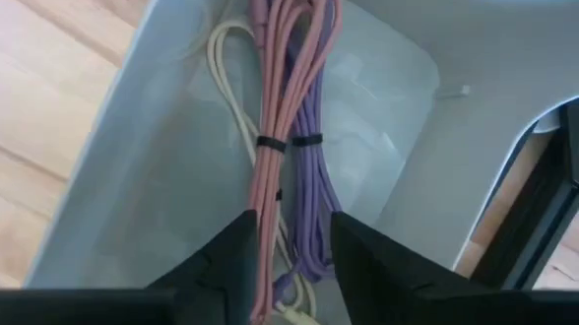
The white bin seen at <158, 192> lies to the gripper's left.
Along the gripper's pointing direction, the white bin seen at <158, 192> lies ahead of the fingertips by 1.7 in.
